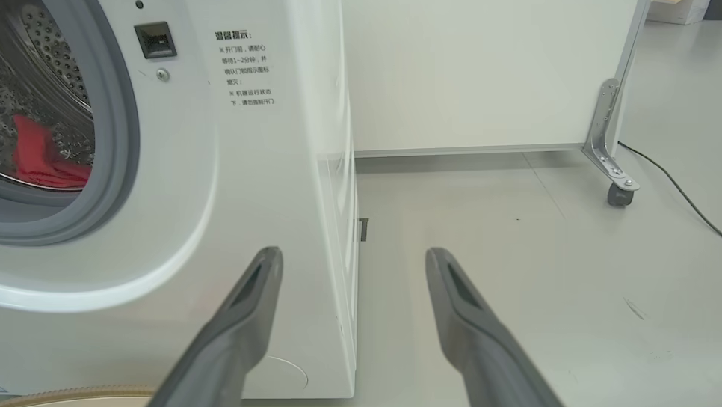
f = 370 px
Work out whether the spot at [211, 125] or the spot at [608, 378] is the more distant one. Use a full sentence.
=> In this photo, of the spot at [211, 125] and the spot at [608, 378], the more distant one is the spot at [608, 378].
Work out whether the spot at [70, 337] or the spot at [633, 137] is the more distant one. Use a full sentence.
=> In this photo, of the spot at [70, 337] and the spot at [633, 137], the more distant one is the spot at [633, 137].
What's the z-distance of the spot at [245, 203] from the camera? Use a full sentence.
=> The spot at [245, 203] sits 264 mm from the camera.
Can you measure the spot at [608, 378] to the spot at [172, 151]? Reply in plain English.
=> Straight-line distance, the spot at [608, 378] to the spot at [172, 151]: 572 mm.
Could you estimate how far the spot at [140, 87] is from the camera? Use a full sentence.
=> From the viewpoint of this photo, the spot at [140, 87] is 232 mm away.
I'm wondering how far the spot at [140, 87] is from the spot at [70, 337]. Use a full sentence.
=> As the crow flies, the spot at [70, 337] to the spot at [140, 87] is 300 mm.
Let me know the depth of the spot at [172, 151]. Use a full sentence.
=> The spot at [172, 151] appears at a camera distance of 257 mm.
